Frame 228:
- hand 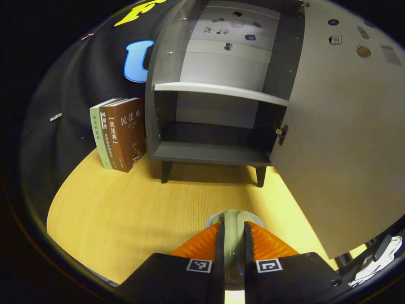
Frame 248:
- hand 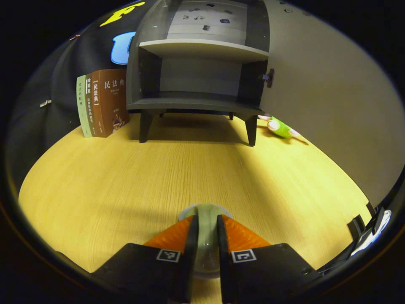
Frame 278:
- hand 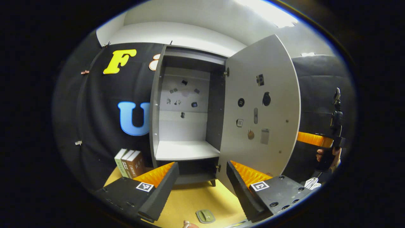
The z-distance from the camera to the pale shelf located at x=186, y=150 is 54 cm.
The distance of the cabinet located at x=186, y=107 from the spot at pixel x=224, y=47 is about 141 cm.
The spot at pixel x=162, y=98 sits 68 cm from the camera.
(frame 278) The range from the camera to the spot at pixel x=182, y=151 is 52 cm.
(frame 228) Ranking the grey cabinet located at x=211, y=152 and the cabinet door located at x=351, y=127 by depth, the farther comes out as the grey cabinet.
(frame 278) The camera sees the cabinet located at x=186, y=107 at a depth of 74 cm.
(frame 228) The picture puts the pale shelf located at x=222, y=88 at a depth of 29 cm.
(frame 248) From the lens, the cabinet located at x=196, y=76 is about 48 cm away.
